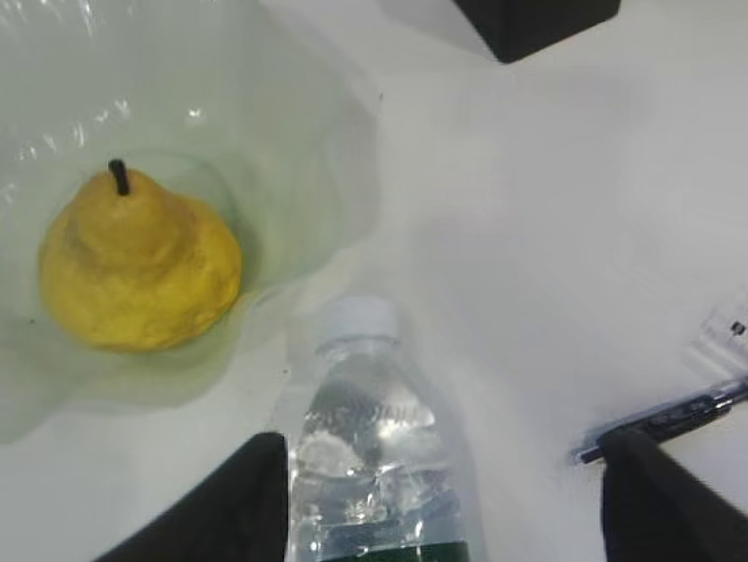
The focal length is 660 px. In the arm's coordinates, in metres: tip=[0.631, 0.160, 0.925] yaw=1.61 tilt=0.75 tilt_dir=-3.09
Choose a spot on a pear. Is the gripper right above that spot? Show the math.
Pear: at (138, 266)
Where the gripper would land: (445, 521)
Error right in the picture ≈ -0.107 m
Error up in the picture ≈ 0.083 m
Picture right, in the arm's axes = (cos(yaw), sin(yaw)) = (cos(1.61), sin(1.61)) = (-0.039, 0.999)
Picture up, in the arm's axes = (-sin(yaw), cos(yaw)) = (-0.999, -0.039)
Move = error right × picture right + error up × picture up = -0.107 × (-0.039, 0.999) + 0.083 × (-0.999, -0.039) = (-0.079, -0.110) m
New position = tip + move = (0.631, 0.160) + (-0.079, -0.110) = (0.552, 0.050) m
Distance to move = √((-0.079)² + (-0.110)²) = 0.135 m
Lined up (within 0.02 m)? 0.135 ≥ 0.02, so no
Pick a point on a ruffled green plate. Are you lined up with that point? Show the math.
Ruffled green plate: at (305, 163)
Where the gripper would land: (445, 521)
Error right in the picture ≈ -0.062 m
Error up in the picture ≈ 0.153 m
Picture right, in the arm's axes = (cos(yaw), sin(yaw)) = (cos(1.61), sin(1.61)) = (-0.039, 0.999)
Picture up, in the arm's axes = (-sin(yaw), cos(yaw)) = (-0.999, -0.039)
Move = error right × picture right + error up × picture up = -0.062 × (-0.039, 0.999) + 0.153 × (-0.999, -0.039) = (-0.150, -0.068) m
New position = tip + move = (0.631, 0.160) + (-0.150, -0.068) = (0.481, 0.092) m
Distance to move = √((-0.150)² + (-0.068)²) = 0.165 m
Lined up (within 0.02 m)? 0.165 ≥ 0.02, so no
